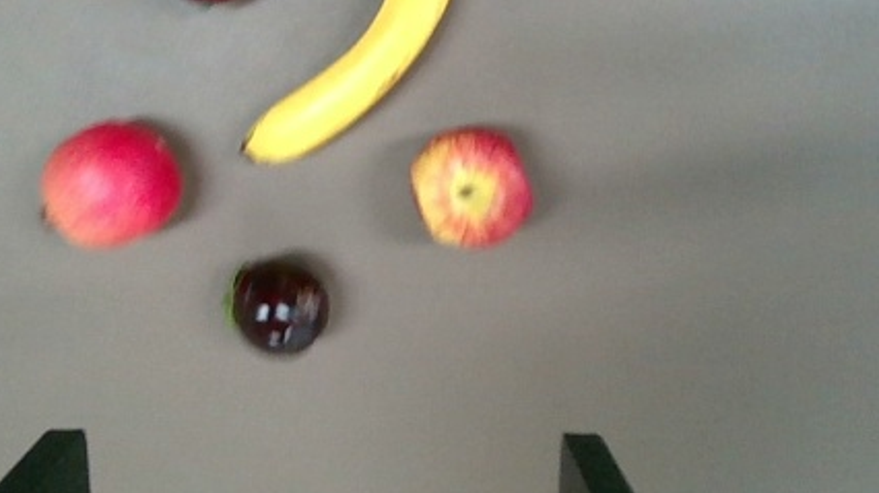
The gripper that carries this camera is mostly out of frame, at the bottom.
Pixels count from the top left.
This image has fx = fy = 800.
sideways offset of the banana seen at (374, 34) from fingertips: Right 10 millimetres.
fingertip advance needed to reach the banana seen at (374, 34): 308 millimetres.
gripper advance to level with the apple seen at (469, 186): 285 millimetres.
remaining fingertip advance to the plum seen at (277, 306): 307 millimetres.
left-right and up-down from the tool axis to the apple seen at (469, 186): Right 63 millimetres and up 29 millimetres.
the plum seen at (277, 306) lateral displacement from the fingertips: Left 47 millimetres.
